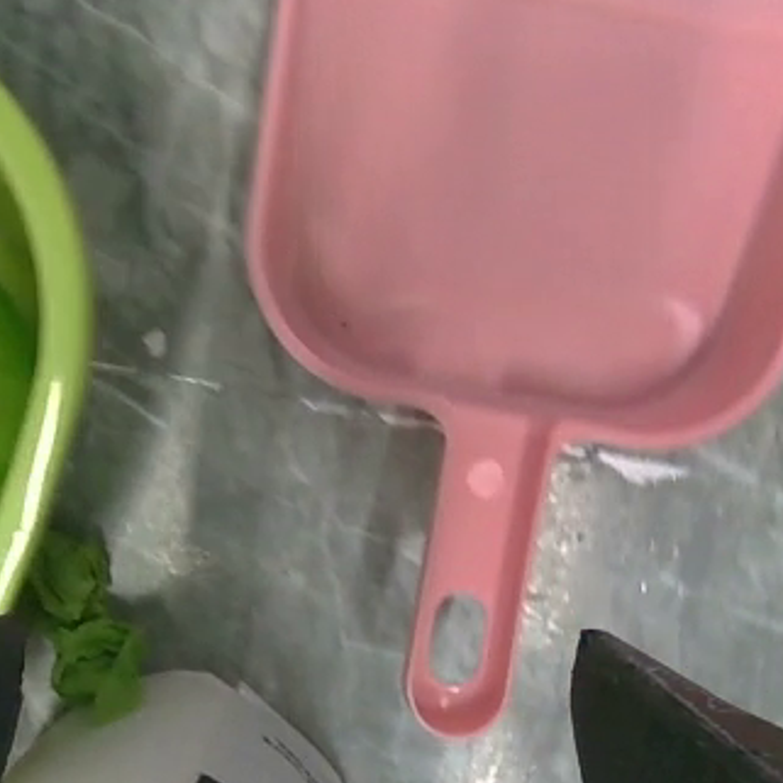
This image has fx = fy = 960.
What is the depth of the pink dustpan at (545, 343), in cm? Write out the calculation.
True size ≈ 12.9 cm
Edge pixels: (263, 306), (780, 375)
Apparent size = √((780 − 263)² + (375 − 306)²) = 522 px
Distance = focal length × true size ÷ apparent size = 960 × 12.9 ÷ 522 = 23.7 cm
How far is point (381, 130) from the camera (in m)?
0.252
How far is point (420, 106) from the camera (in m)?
0.250
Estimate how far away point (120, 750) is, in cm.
21.9
